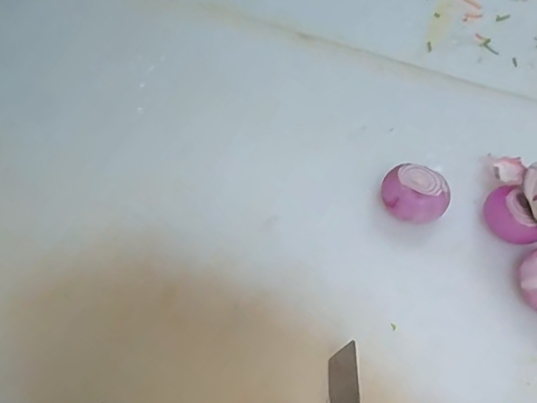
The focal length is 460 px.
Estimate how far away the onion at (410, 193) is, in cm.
63.0
